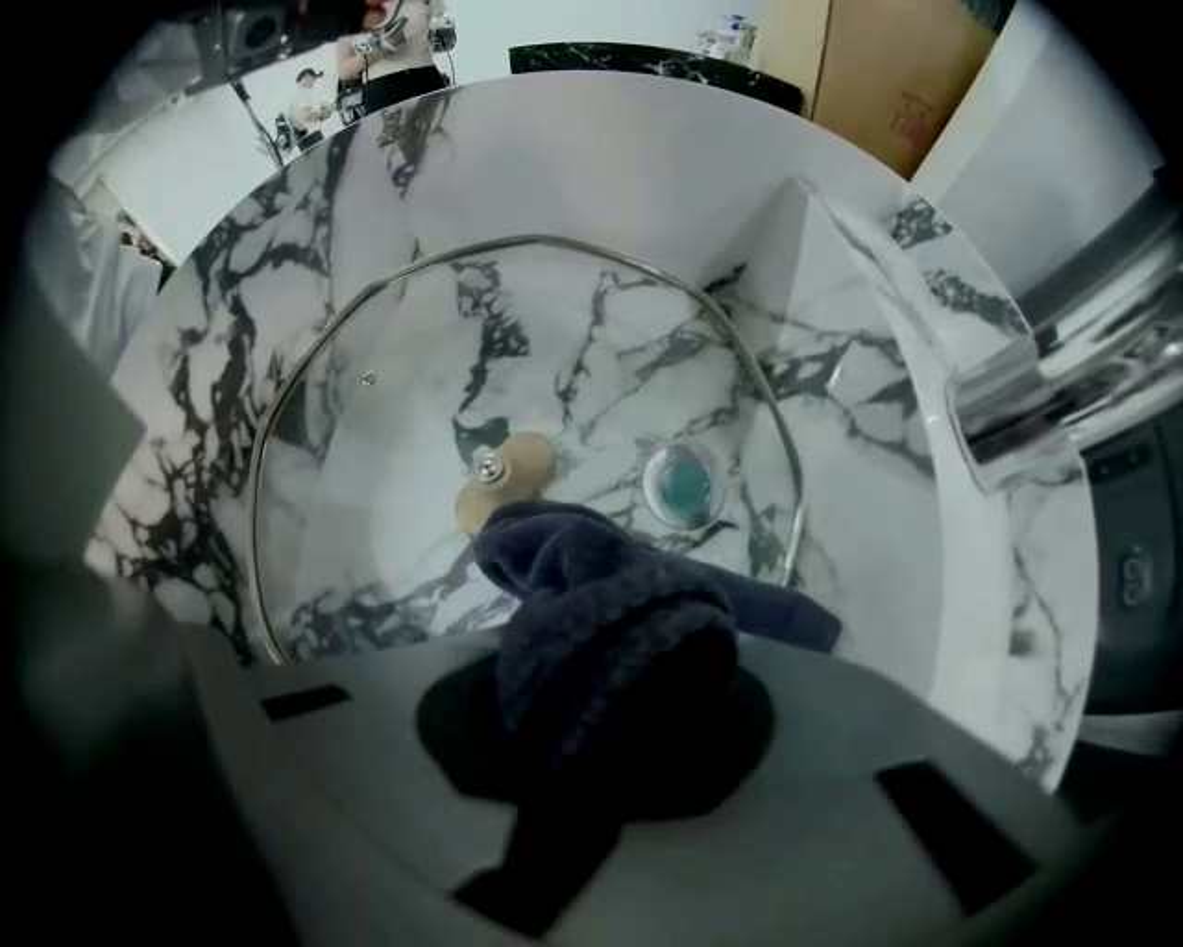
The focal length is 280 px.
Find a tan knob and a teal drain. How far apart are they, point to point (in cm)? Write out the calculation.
Tan knob: pixel (500, 476), depth ≈ 16.7 cm
Teal drain: pixel (679, 483), depth ≈ 18.0 cm
Difference in the image plane ≈ 11.5 cm
Depth difference = 18.0 − 16.7 = 1.3 cm
Distance = √(difference in the image plane² + depth difference²) = √(11.5² + 1.3²) = 11.6 cm
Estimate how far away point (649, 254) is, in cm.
20.9
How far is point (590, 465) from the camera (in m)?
0.182
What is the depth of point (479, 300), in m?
0.216
